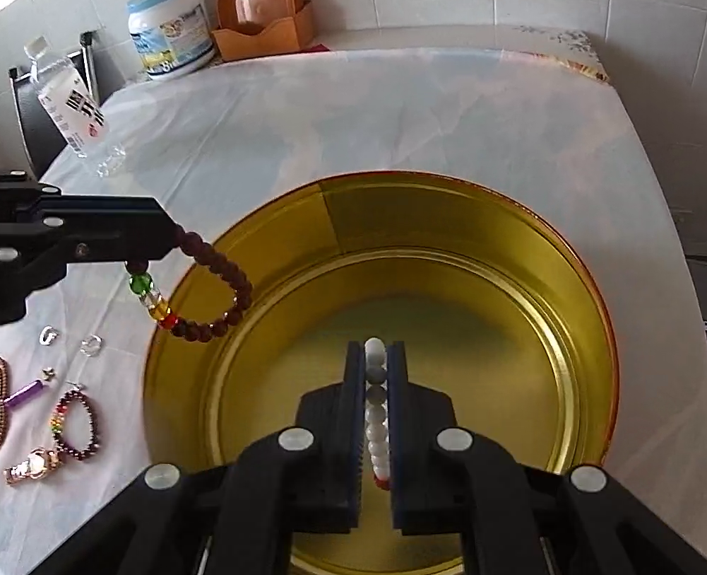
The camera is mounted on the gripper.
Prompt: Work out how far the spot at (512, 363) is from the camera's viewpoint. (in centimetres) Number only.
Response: 27.8

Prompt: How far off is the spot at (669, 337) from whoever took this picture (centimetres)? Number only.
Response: 25.9

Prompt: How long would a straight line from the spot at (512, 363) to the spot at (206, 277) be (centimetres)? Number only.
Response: 21.6

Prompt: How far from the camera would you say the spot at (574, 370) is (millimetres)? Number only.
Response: 256

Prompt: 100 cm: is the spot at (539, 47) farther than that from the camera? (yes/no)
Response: No.

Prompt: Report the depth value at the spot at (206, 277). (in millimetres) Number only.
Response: 285

